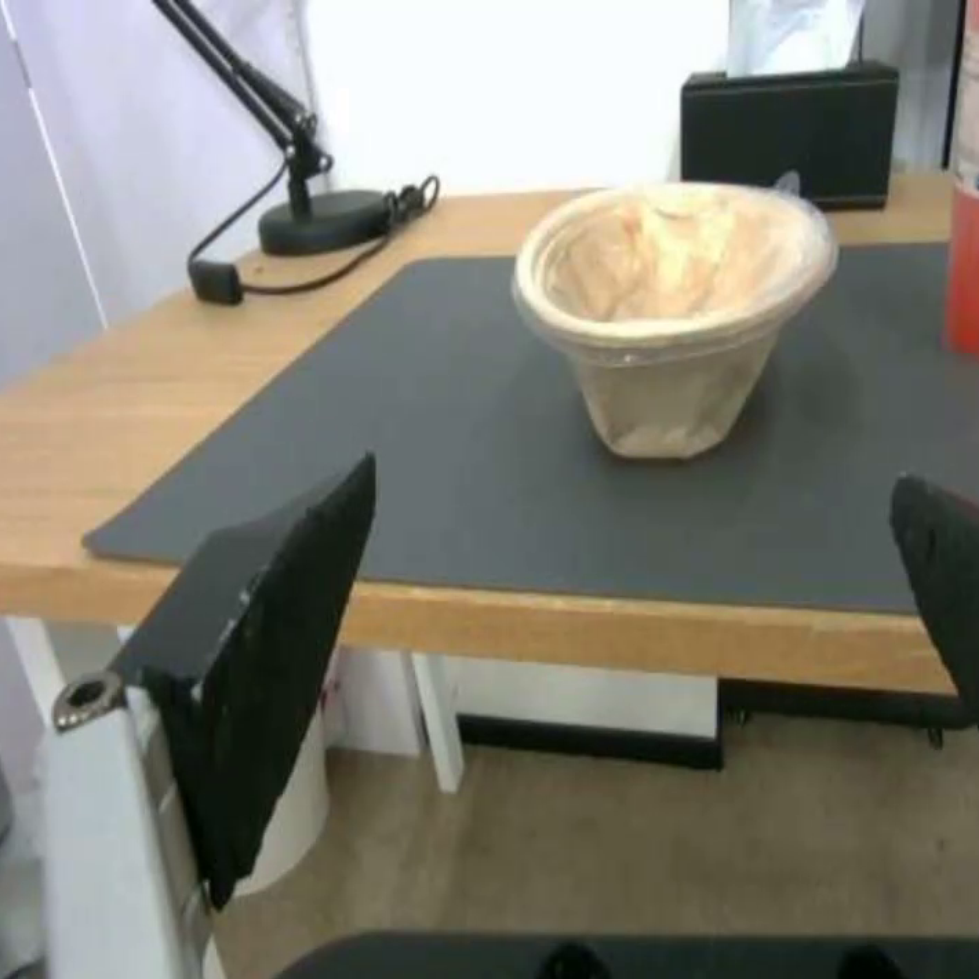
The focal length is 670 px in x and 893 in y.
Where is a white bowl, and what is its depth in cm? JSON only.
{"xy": [665, 287], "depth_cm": 39.2}
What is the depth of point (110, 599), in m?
0.290
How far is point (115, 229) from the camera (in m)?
0.974
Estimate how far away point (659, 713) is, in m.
1.114
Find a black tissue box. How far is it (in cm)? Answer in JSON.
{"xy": [816, 126], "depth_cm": 61.2}
